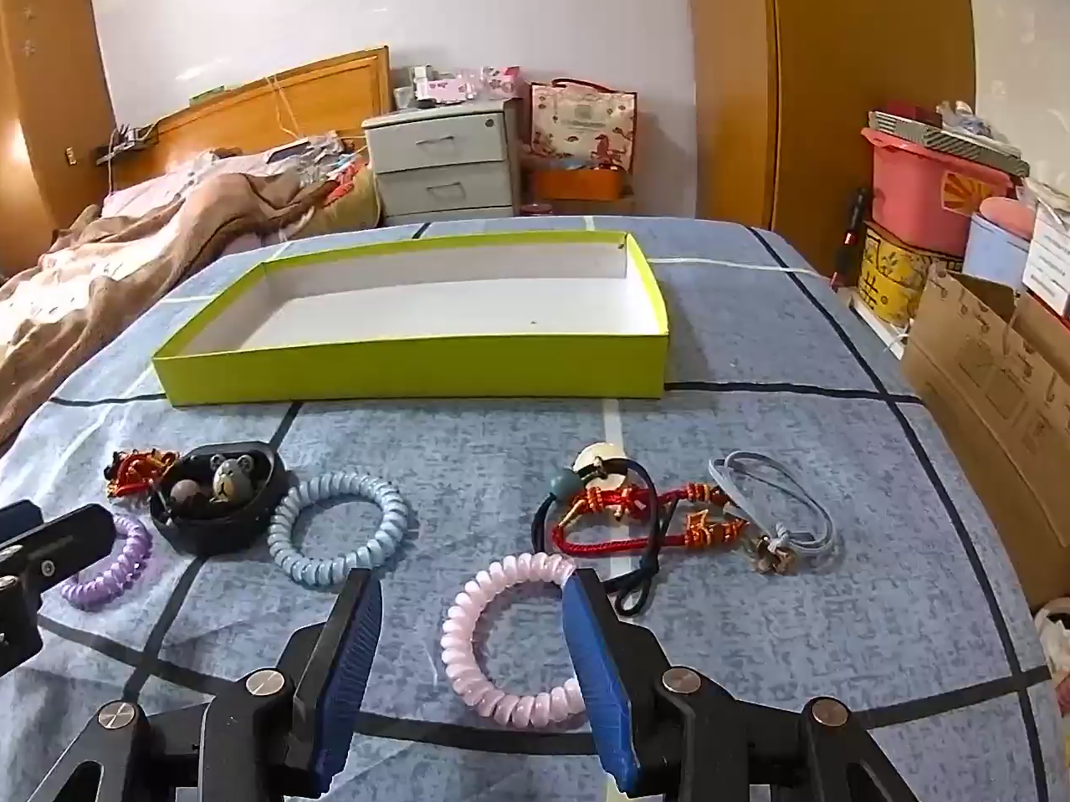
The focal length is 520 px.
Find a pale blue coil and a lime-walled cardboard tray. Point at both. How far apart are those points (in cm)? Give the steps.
Pale blue coil: at (339, 483), depth ≈ 19.8 cm
Lime-walled cardboard tray: at (506, 314), depth ≈ 29.6 cm
Gap across the image ≈ 12.0 cm
Depth gap = 29.6 − 19.8 = 9.8 cm
Distance = √(gap across the image² + depth gap²) = √(12.0² + 9.8²) = 15.5 cm
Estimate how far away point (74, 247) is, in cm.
123.0
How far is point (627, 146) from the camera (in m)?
1.36
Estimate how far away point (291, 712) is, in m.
0.07
